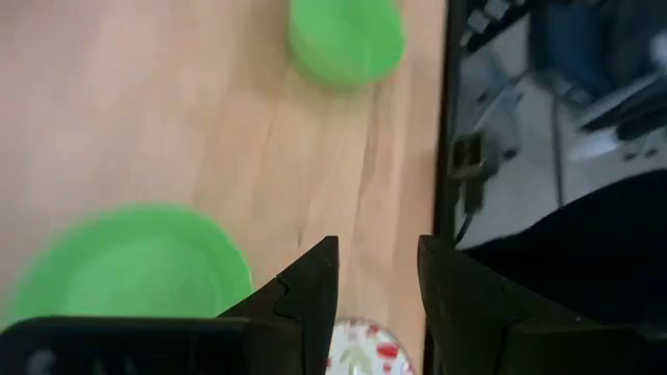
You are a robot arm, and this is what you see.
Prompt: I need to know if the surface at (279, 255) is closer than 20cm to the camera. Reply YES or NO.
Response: NO

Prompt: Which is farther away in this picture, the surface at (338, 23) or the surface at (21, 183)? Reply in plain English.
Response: The surface at (338, 23).

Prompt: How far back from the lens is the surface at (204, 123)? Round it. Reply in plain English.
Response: About 27cm.

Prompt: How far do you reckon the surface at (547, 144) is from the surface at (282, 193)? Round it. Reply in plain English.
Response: That's roughly 207cm.

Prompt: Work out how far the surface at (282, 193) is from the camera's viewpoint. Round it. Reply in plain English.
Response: Roughly 29cm.

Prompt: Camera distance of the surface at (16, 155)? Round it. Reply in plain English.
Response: The camera is 21cm from the surface at (16, 155).

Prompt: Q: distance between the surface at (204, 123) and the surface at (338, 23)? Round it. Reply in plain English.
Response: Best guess: 19cm.

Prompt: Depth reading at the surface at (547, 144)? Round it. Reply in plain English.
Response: The camera is 191cm from the surface at (547, 144).

